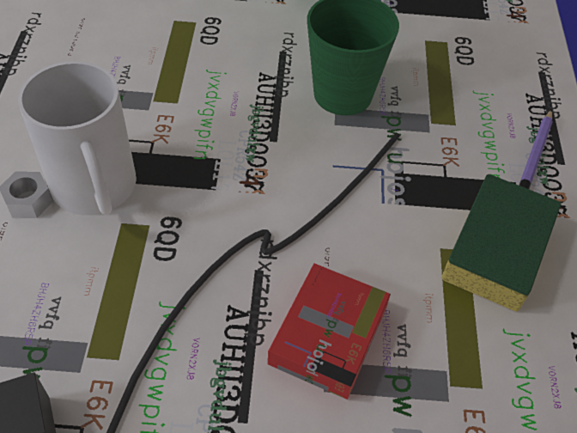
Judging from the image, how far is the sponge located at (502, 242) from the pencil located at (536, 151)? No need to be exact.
~0.15 m

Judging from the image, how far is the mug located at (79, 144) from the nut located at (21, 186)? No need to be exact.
~0.11 m

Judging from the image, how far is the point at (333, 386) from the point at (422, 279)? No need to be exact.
~0.14 m

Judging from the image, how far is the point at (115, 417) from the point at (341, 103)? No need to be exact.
~0.38 m

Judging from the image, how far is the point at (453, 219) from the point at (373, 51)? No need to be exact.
~0.17 m

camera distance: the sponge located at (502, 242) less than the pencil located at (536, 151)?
yes

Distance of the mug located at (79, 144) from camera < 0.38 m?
no

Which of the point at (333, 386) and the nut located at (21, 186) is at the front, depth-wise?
I'd say the point at (333, 386).

